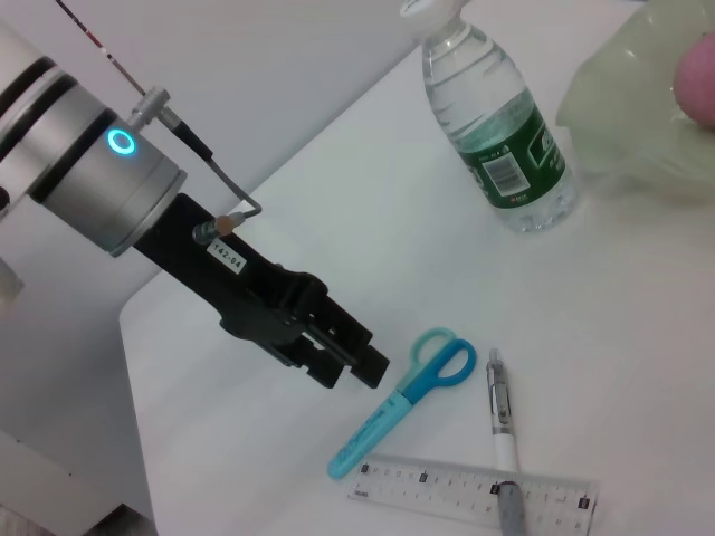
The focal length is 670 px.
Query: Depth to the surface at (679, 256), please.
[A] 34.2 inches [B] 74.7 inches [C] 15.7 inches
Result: [C]
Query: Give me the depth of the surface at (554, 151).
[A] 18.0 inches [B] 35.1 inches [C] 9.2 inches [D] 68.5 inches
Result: [A]
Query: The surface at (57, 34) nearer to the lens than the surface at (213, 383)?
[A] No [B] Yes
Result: [A]
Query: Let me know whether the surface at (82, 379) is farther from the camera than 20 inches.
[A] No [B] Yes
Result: [B]
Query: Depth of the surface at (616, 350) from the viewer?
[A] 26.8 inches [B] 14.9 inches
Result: [B]
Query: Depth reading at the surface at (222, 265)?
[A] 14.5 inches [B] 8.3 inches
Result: [A]
